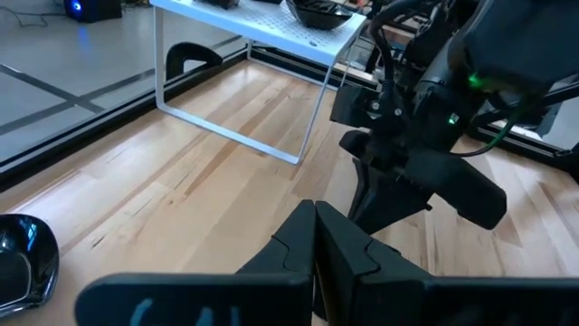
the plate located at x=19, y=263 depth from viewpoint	0.213 metres
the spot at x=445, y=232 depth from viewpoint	0.366 metres
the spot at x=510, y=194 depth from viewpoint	0.473 metres
